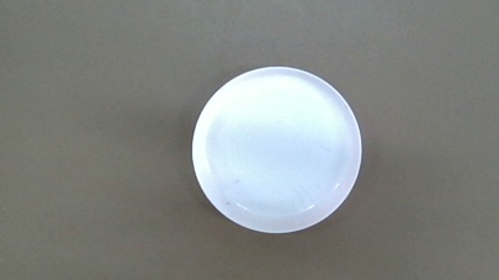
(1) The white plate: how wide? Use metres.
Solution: ~0.185 metres
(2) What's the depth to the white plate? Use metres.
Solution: ~0.534 metres
